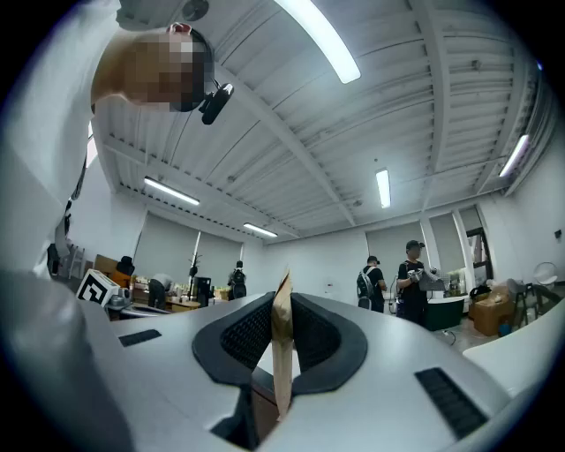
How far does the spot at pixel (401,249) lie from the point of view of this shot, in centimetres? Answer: approx. 272.5 centimetres
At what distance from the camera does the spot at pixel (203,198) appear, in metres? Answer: approx. 2.898 metres
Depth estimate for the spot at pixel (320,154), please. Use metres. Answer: approx. 1.755 metres
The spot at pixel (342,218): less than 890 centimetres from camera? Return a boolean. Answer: true
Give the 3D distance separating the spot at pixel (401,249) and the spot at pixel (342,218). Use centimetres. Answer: approx. 178.7 centimetres
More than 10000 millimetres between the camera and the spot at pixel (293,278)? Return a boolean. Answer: false
